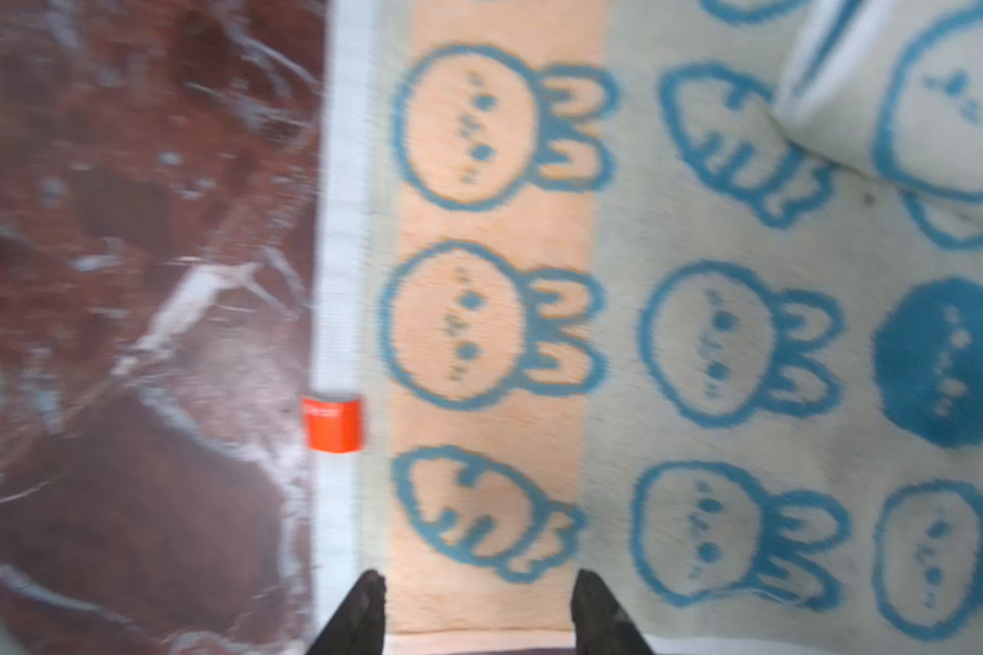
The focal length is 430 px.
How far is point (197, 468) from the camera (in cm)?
14.0
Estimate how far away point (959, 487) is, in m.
0.14
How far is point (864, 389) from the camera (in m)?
0.14
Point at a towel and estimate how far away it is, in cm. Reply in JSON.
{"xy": [726, 378], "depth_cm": 13.7}
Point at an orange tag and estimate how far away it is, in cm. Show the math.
Location: (332, 417)
Edge pixels: (305, 424), (361, 424)
Span in the image = 361 - 305 = 56 px
Physical span ~ 1.7 cm
Distance = focal length * physical span / span in the image = 430 * 1.7 / 56 = 13.1 cm
